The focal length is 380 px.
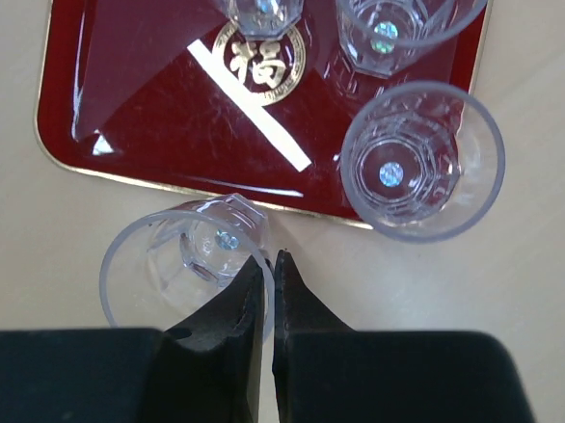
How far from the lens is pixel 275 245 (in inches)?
9.07

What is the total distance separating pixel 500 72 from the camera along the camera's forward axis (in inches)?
8.47

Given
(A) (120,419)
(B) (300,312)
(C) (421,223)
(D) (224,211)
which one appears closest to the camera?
(A) (120,419)

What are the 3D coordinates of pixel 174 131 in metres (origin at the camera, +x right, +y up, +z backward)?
(-0.065, 0.048, -0.230)

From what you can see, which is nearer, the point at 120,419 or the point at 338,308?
the point at 120,419

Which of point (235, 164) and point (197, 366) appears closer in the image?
point (197, 366)

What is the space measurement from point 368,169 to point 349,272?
0.06m

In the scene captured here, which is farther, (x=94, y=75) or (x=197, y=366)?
(x=94, y=75)

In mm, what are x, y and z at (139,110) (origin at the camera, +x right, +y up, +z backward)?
(-87, 61, -231)

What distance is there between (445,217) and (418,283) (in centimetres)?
6.0

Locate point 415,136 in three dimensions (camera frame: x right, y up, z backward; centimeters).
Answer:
(7.2, 4.1, -20.6)

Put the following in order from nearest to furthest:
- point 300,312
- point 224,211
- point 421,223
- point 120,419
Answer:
point 120,419, point 300,312, point 421,223, point 224,211

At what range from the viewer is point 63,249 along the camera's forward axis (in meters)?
0.24

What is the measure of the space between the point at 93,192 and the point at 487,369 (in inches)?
9.80

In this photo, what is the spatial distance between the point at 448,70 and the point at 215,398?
21.6cm

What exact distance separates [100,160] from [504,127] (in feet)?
0.79

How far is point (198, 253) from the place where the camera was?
22.3 cm

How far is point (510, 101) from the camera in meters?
0.21

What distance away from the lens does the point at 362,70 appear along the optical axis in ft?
0.71

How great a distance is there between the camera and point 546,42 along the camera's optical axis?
21.2 centimetres

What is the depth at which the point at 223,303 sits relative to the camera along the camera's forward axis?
3.69 inches

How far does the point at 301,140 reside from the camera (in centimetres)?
22.4

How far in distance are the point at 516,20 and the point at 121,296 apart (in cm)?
27.9
